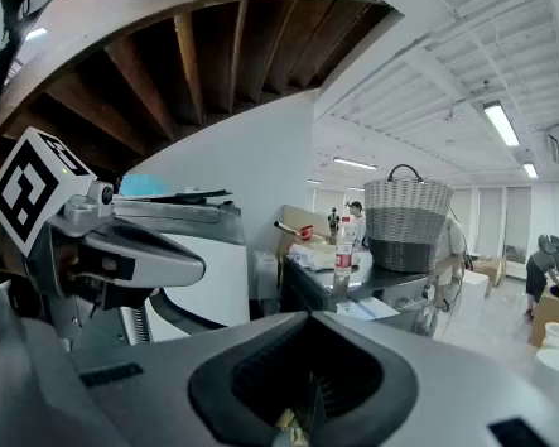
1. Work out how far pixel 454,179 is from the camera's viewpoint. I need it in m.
~3.60 m
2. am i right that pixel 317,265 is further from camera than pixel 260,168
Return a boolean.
False
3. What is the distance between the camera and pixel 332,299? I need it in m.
~0.53 m
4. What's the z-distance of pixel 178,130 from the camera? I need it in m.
~1.53 m
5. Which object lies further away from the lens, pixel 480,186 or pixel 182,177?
Pixel 480,186
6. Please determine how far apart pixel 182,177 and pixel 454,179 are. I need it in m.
~5.77 m
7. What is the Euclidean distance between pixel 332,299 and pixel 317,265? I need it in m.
~0.24 m
